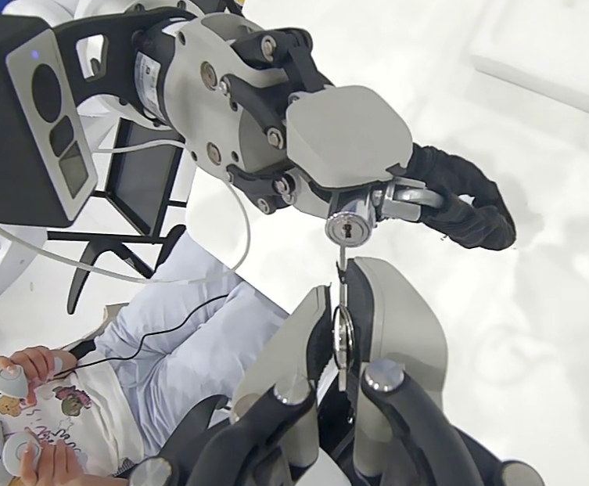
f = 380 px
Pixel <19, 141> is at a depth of 13.6 cm.
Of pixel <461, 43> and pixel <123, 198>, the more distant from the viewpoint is pixel <123, 198>.
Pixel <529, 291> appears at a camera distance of 36.8 cm.
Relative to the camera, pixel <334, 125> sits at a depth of 15.3 cm.
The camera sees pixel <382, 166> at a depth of 14.9 cm.
